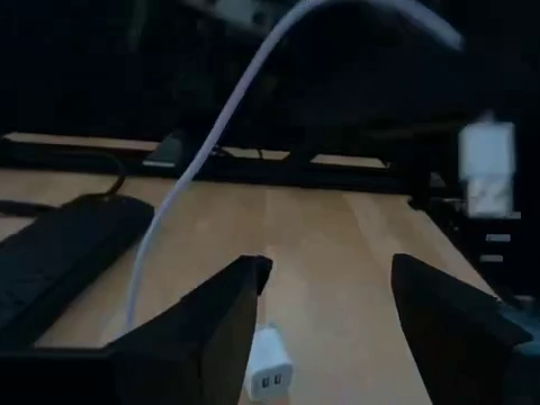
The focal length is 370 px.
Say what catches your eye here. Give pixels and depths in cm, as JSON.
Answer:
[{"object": "white charger block", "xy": [269, 368], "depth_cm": 24.2}]

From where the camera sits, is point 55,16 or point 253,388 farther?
point 55,16

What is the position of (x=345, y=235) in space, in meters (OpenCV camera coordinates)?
(0.101, 0.044, 0.480)

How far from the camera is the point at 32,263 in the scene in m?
0.326

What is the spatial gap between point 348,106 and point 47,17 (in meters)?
0.825

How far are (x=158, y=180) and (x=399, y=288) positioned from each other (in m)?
0.528

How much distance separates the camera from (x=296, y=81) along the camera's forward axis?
145 mm

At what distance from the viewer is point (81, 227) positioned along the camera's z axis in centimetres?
38.6

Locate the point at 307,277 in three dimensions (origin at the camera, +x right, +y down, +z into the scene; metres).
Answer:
(0.041, 0.081, 0.393)

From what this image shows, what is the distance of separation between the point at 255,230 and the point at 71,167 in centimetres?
32.3

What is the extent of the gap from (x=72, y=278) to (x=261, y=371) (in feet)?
0.621

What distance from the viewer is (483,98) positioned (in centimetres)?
11.9

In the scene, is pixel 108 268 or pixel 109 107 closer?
pixel 108 268

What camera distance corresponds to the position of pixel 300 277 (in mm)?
392

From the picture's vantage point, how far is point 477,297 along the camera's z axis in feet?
0.238

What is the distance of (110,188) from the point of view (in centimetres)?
53.3

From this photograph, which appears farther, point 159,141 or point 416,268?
point 159,141

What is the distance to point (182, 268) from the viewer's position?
39.1 cm
